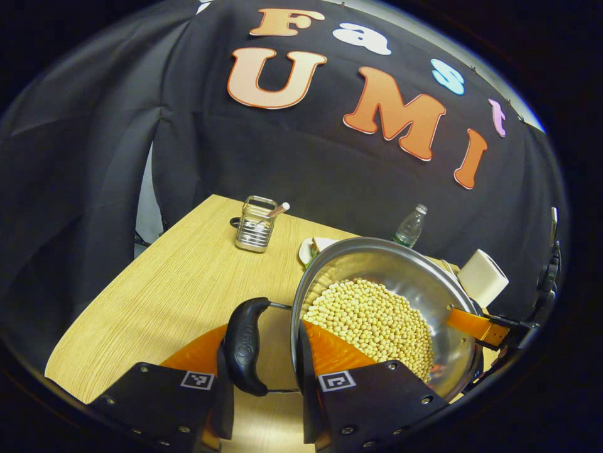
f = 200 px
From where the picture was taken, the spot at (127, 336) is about 0.144 meters away.
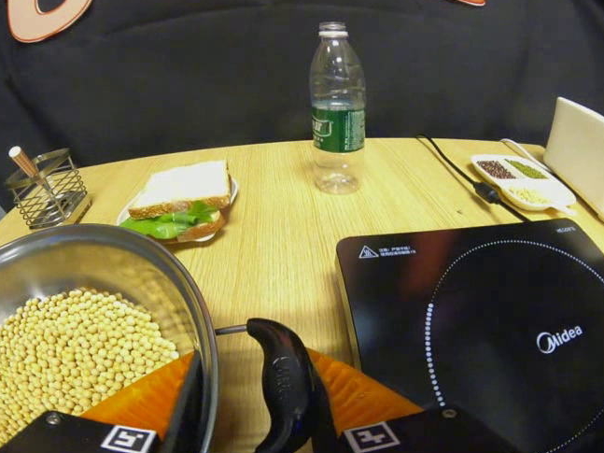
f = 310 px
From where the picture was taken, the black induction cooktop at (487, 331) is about 0.144 meters away.
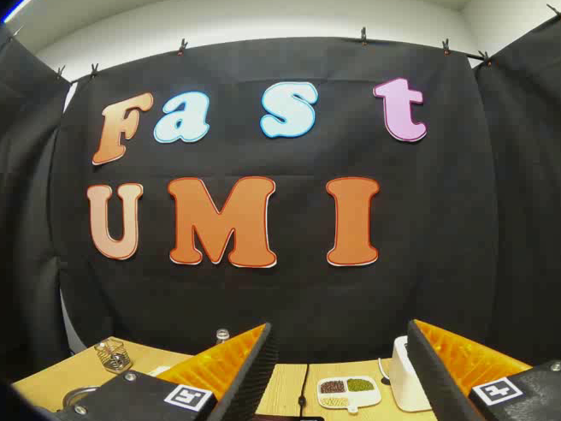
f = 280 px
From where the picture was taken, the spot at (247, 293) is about 0.835 meters away.
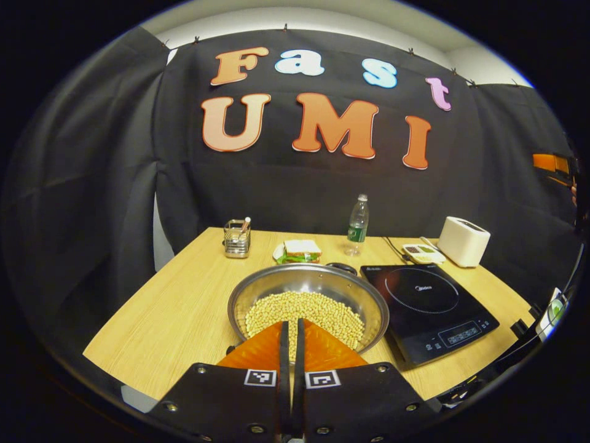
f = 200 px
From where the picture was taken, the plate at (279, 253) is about 0.609 meters away.
